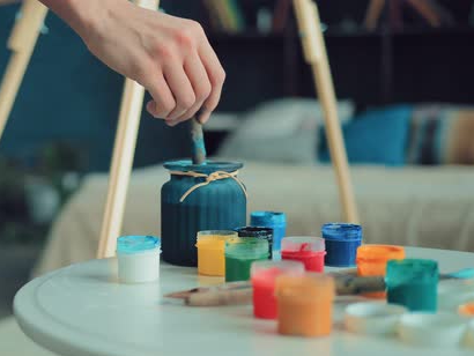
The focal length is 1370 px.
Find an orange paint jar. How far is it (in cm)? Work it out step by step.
Position in the image: (305, 304)
Edge pixels: (305, 273), (305, 335)
Apparent size = 335 - 273 = 62 px
Physical size ≈ 3.9 cm
Distance from the camera = focal length · physical size / apparent size = 1370 · 3.9 / 62 = 86.2 cm
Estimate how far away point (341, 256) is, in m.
1.077
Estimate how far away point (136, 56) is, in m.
0.924
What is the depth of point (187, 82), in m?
0.930
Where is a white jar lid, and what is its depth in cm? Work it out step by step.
Position in the image: (431, 328)
Edge pixels: (399, 327), (465, 329)
Apparent size = √((465 - 399)² + (329 - 327)²) = 66 px
Physical size ≈ 4.1 cm
Distance from the camera = focal length · physical size / apparent size = 1370 · 4.1 / 66 = 85.1 cm
